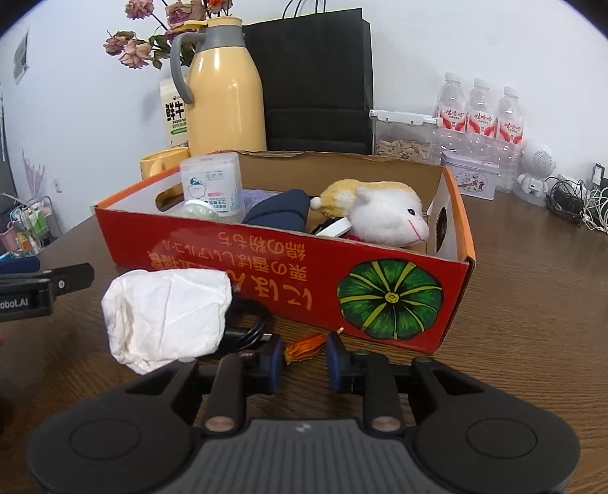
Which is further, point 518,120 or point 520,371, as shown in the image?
point 518,120

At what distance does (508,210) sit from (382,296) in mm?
396

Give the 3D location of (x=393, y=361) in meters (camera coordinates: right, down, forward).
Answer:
(0.054, 0.053, 0.161)

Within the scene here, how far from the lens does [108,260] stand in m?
0.278

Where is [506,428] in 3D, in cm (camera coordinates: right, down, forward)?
(4.6, 3.5, 4.5)

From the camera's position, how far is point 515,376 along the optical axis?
0.459 feet

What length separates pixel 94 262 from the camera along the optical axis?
0.278 metres

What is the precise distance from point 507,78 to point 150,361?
2.360 feet

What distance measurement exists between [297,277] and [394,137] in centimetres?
38.3

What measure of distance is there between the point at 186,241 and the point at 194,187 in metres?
0.118

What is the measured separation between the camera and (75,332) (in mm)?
182

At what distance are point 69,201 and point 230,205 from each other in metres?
1.480

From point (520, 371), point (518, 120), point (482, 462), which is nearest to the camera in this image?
point (482, 462)

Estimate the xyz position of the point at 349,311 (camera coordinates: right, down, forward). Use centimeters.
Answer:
(2.6, 2.2, 16.7)

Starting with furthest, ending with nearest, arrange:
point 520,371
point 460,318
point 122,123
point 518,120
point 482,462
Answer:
point 122,123 → point 518,120 → point 460,318 → point 520,371 → point 482,462

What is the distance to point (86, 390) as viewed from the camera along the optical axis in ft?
0.453

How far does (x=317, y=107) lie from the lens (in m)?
0.455

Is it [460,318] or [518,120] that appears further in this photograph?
[518,120]

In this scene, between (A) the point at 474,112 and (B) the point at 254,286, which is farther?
(A) the point at 474,112

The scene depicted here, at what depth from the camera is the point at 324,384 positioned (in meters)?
0.153

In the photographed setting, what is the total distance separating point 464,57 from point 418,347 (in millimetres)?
587

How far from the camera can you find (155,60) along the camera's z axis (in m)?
0.410

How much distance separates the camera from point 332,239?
14.3 centimetres
